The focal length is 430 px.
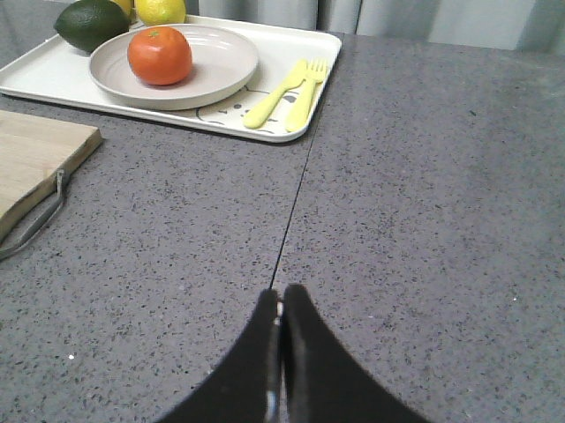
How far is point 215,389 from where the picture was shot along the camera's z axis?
0.229ft

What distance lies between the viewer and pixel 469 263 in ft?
1.11

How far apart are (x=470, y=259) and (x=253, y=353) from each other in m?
0.30

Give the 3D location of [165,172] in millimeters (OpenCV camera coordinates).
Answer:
(-108, -27, 411)

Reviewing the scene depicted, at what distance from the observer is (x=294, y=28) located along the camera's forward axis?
0.68 meters

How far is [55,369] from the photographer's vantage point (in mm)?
271

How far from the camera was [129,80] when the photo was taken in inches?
20.96

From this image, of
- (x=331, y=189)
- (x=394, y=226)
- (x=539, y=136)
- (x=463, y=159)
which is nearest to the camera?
(x=394, y=226)

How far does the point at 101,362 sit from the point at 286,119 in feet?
0.97

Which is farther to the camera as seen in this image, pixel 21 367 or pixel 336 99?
pixel 336 99

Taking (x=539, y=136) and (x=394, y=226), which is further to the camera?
(x=539, y=136)

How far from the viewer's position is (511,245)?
0.35m

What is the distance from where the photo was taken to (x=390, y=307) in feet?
1.01

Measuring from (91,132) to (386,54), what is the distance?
0.40 meters

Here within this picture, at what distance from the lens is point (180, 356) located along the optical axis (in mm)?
278

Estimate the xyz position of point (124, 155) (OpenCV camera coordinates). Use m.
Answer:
(-0.153, -0.045, 0.429)

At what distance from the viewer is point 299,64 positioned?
1.847 ft

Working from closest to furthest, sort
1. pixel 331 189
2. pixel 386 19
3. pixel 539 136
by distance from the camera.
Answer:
1. pixel 331 189
2. pixel 539 136
3. pixel 386 19

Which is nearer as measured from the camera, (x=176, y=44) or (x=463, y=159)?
(x=463, y=159)

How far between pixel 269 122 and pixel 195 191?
0.419 ft

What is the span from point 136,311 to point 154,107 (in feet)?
0.80

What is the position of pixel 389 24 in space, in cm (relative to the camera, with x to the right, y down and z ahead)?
(16.4, -26.5, 65.4)

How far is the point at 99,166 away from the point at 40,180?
55mm
